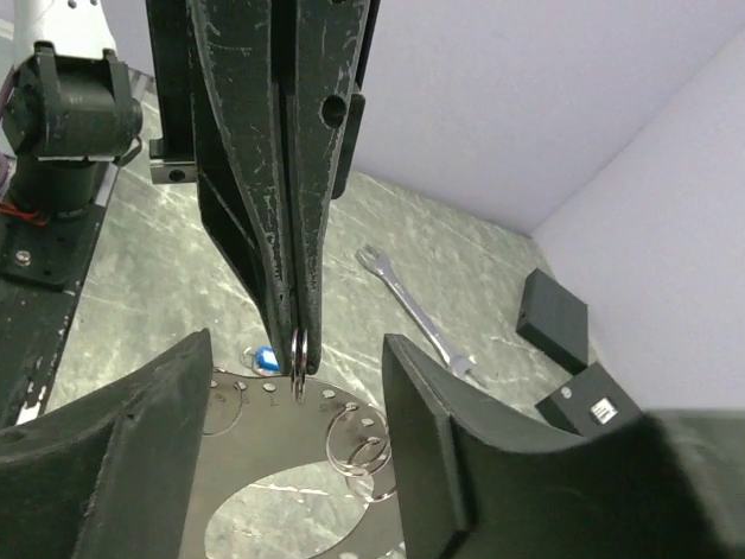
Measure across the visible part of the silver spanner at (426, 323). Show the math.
Physical size ≈ 19.6 cm
Endpoints: (364, 248), (467, 372)
Size in pixels = √((467 − 364)² + (372 − 248)²) = 161 px
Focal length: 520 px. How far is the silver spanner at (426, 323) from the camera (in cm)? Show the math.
Distance = focal length × physical size / size in pixels = 520 × 19.6 / 161 = 63.3 cm
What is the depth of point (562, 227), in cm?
90.3
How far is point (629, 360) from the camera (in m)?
0.726
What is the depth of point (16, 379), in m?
0.359
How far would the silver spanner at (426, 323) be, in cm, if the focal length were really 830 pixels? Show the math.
Distance = focal length × physical size / size in pixels = 830 × 19.6 / 161 = 101.0 cm
